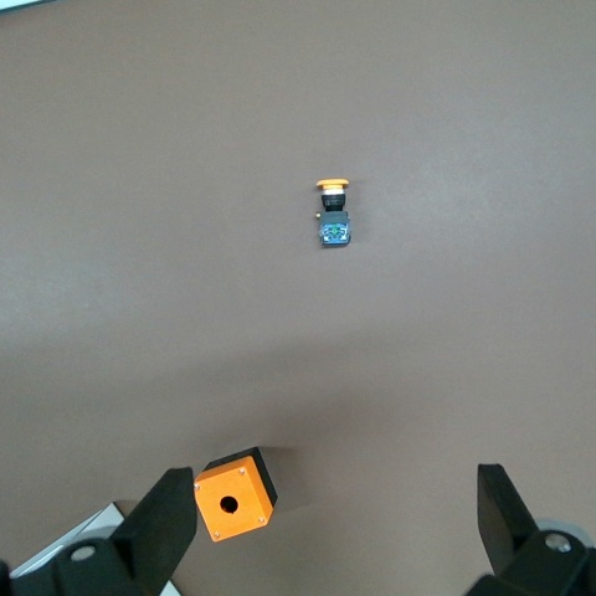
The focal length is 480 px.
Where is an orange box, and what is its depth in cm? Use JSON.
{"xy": [235, 496], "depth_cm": 56.9}
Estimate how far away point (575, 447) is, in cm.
61.8
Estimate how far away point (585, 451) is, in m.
0.618
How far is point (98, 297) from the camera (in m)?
0.617
